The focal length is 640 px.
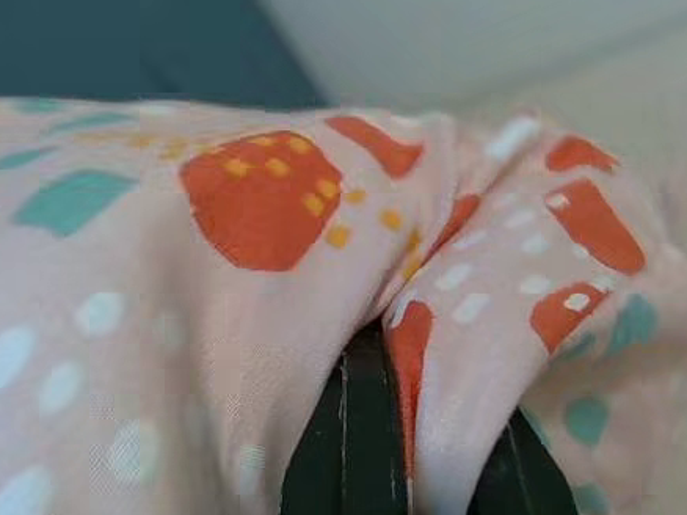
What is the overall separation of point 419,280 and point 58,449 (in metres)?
0.058

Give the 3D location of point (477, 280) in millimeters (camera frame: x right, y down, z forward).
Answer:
(21, 4, 97)

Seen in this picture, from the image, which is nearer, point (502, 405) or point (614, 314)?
point (502, 405)

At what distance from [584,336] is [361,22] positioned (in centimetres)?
75.1

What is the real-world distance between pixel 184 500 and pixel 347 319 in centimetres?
3.5

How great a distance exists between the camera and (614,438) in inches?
4.61

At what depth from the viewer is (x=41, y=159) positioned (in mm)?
120

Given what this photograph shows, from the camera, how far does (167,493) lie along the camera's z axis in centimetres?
7.1

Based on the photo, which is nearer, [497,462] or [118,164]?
[497,462]

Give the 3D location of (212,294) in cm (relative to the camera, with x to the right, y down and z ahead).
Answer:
(-1.9, 0.5, 9.3)

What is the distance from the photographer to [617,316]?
0.099 m

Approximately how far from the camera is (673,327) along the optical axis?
0.114m

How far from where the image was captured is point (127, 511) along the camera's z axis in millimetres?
69

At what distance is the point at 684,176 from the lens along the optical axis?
488 mm

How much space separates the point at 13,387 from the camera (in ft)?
0.245

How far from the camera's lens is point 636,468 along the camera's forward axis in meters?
0.123

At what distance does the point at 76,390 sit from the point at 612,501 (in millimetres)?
97

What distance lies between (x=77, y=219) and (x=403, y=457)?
5.8 cm

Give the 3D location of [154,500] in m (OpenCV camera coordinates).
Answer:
(-0.021, 0.027, 0.070)

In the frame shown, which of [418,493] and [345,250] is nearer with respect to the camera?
[418,493]
